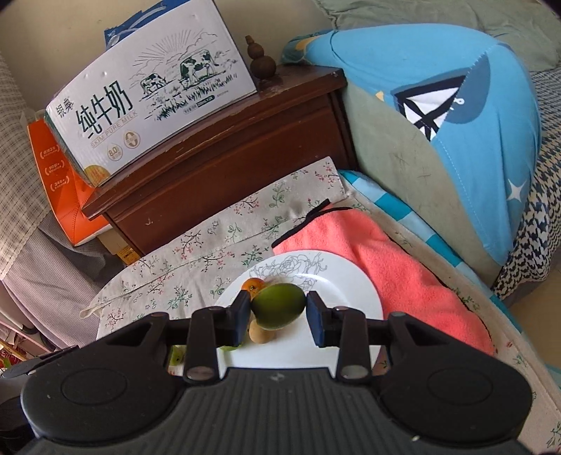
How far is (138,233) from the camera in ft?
1.43

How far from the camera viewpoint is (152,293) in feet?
1.34

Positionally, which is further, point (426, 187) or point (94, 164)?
point (94, 164)

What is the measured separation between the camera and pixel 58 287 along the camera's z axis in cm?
48.3

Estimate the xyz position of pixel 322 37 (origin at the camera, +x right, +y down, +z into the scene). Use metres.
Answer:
(0.078, -0.337, 0.346)

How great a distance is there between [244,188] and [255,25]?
521 millimetres

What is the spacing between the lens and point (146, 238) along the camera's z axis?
44.5 centimetres

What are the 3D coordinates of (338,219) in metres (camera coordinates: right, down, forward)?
(0.076, -0.020, 0.311)

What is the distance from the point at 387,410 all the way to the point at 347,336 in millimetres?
34

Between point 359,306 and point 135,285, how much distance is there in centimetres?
39.8

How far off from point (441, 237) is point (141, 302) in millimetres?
472

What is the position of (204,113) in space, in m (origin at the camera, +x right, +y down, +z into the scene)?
(-0.119, -0.201, 0.385)

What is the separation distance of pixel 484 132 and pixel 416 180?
147 mm

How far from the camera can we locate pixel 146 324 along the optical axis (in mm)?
80

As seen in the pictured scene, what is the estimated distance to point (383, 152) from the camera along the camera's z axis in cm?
34.4

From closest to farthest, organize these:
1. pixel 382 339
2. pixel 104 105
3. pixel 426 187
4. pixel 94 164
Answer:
pixel 382 339 → pixel 426 187 → pixel 104 105 → pixel 94 164

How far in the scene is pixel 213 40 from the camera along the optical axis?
317 mm

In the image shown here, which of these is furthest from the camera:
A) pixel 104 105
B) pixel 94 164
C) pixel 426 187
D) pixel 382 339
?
pixel 94 164

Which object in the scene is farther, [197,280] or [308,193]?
[308,193]

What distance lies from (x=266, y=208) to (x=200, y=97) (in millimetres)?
214

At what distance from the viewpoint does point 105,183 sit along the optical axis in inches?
15.80

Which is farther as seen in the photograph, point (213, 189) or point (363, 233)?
point (213, 189)

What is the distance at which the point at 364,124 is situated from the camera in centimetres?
35.6
